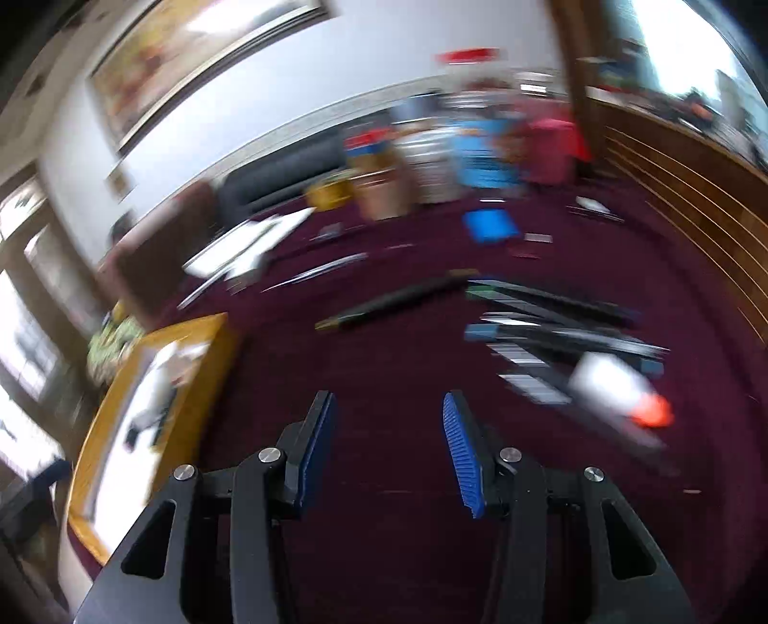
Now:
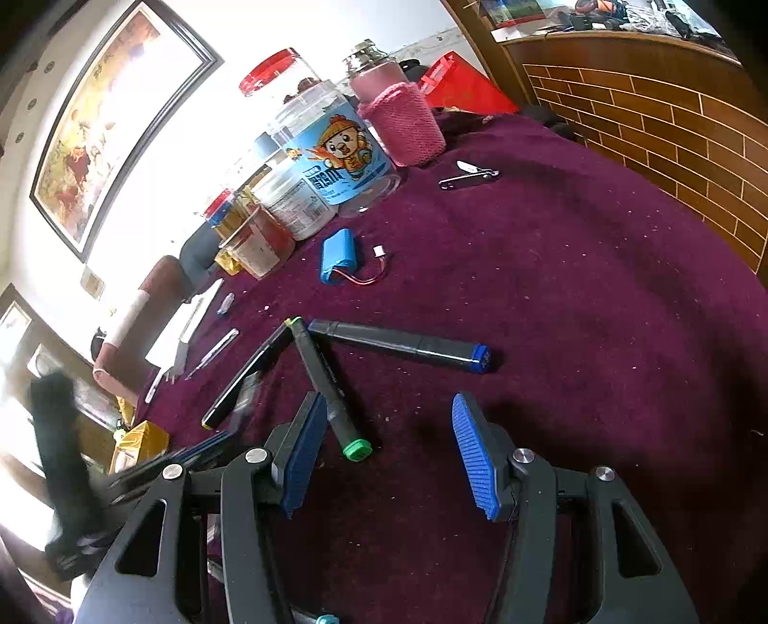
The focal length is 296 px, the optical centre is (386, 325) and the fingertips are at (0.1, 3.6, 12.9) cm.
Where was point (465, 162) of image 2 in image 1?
[587, 200]
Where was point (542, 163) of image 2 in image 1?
[652, 228]
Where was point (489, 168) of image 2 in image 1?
[616, 215]
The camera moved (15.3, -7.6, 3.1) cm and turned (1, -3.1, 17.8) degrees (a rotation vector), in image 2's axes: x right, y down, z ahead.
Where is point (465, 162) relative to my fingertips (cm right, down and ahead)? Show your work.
In image 1: (587, 200)
Lens distortion: too large to triangulate
Estimated depth: about 26.4 cm
Right of the camera: about 8.2 cm
Down from the camera: about -16.8 cm
From the fingertips = (right, down, depth) - fingertips = (8.2, -16.8, 26.4) - (0.1, 3.6, 12.9) = (8.1, -20.4, 13.5) cm
Between the fingers? no
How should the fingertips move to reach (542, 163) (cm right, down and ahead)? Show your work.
In image 1: (652, 228)
Lens distortion: too large to triangulate
Estimated depth: about 19.2 cm
Right of the camera: about 12.9 cm
Down from the camera: about -13.3 cm
From the fingertips = (right, down, depth) - fingertips = (12.9, -13.3, 19.2) - (0.1, 3.6, 12.9) = (12.8, -16.9, 6.3) cm
Between the fingers? no
